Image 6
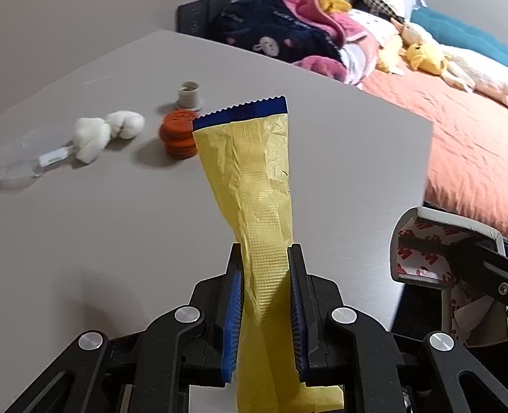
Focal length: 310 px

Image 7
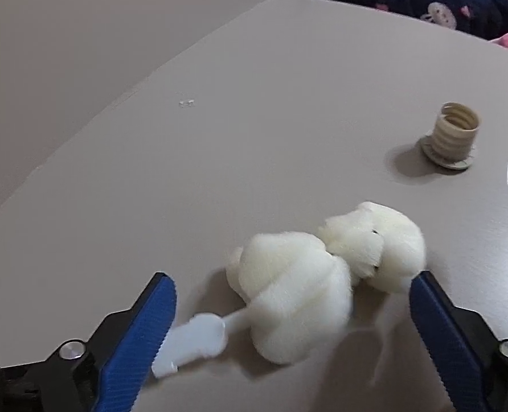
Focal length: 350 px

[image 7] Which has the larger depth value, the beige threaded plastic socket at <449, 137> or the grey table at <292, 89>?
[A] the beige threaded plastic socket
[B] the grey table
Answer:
B
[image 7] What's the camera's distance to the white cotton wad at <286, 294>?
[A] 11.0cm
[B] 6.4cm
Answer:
A
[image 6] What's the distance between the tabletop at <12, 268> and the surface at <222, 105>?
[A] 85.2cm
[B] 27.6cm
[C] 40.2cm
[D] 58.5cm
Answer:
B
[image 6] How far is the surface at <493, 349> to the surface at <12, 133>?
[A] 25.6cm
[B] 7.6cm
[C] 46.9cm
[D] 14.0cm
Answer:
C
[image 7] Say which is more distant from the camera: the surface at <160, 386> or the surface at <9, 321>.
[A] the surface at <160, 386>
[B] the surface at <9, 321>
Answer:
B
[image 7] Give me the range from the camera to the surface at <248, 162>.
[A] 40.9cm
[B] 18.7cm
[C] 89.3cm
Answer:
B
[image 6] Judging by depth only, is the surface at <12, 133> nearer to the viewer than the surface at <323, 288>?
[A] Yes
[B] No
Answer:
B
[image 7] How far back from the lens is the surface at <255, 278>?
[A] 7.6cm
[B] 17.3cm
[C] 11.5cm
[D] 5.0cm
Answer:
C
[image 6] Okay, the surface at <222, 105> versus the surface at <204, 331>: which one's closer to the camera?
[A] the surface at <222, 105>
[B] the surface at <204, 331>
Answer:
B
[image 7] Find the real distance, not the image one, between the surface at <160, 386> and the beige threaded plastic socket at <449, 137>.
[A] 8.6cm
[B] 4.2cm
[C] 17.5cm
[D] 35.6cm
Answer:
C
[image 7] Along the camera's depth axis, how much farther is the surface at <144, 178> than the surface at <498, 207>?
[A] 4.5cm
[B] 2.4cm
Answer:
A
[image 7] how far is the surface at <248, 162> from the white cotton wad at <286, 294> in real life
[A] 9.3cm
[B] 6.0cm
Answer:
A
